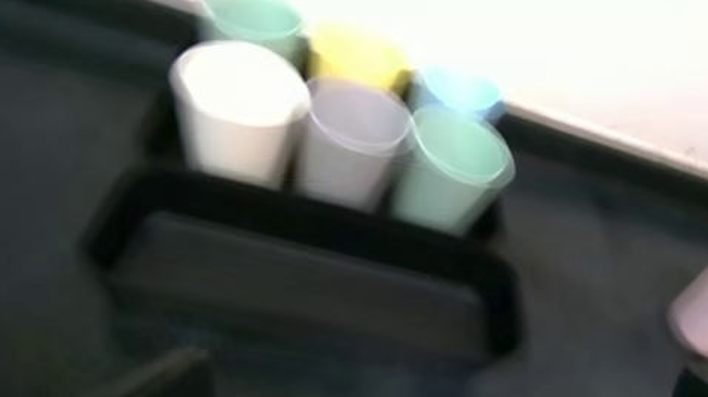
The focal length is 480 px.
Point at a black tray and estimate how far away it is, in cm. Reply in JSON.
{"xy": [348, 286], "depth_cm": 34.4}
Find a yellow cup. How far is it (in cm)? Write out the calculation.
Pixel: (356, 55)
Edge pixels: (312, 47), (408, 65)
Size in the image = sqrt((408 - 312)**2 + (65 - 47)**2) = 98 px
True size ~ 8.1 cm
Depth = focal length * true size / size in the image = 480 * 8.1 / 98 = 39.7 cm
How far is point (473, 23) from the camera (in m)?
0.416
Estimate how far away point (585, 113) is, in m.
0.487
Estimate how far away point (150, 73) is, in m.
0.409
